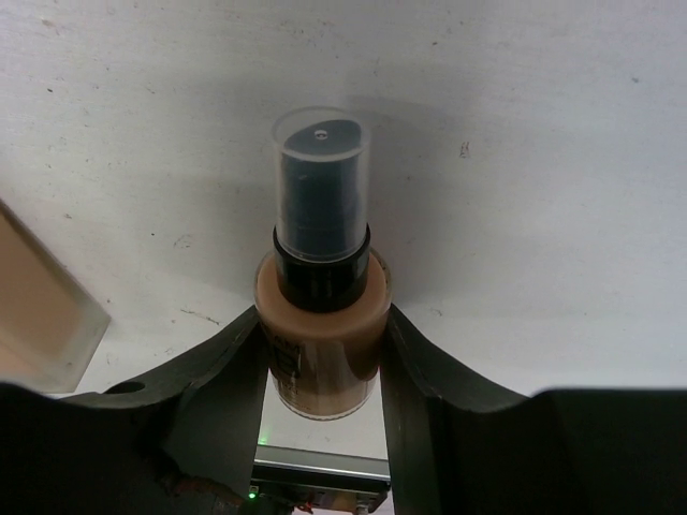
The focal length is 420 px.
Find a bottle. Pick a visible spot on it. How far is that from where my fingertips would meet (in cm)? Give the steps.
Where the fingertips would meet: at (326, 310), depth ~ 14.9 cm
Bottle: at (323, 289), depth ~ 10.1 cm
Forward = object depth - fingertip depth = 10.1 - 14.9 = -4.8 cm
Right of the fingertips ~ 0.1 cm
Down from the fingertips ~ -1.1 cm
Distance = sqrt(forward**2 + right**2 + down**2) = sqrt((-4.8)**2 + 0.1**2 + (-1.1)**2) = 4.9 cm
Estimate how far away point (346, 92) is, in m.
0.092
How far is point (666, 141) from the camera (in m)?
0.095
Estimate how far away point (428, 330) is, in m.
0.160
